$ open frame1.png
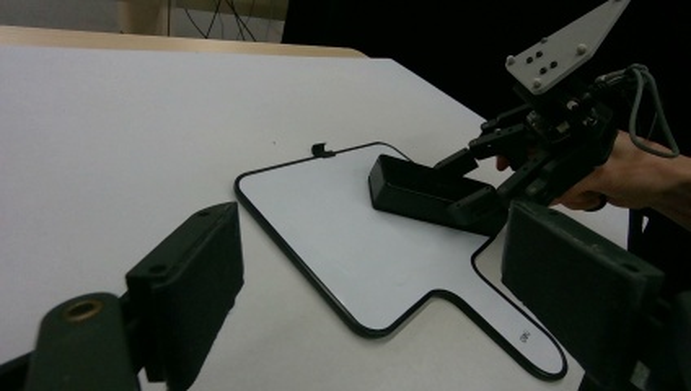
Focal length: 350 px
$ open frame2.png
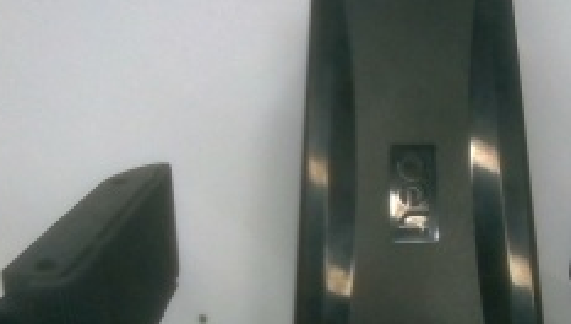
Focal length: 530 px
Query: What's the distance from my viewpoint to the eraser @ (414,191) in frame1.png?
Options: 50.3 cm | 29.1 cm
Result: 29.1 cm
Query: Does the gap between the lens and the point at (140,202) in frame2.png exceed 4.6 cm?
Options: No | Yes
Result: Yes
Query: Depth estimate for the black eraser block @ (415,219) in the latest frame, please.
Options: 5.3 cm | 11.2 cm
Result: 11.2 cm
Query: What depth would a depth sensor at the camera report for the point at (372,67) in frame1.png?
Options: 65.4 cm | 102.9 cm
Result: 65.4 cm
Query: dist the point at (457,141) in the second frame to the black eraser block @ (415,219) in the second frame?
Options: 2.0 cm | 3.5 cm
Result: 2.0 cm
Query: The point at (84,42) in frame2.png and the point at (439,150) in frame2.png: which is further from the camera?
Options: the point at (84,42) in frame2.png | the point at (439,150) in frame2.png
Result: the point at (84,42) in frame2.png
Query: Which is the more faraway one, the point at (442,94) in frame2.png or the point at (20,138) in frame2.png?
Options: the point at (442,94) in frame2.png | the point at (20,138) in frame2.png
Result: the point at (20,138) in frame2.png
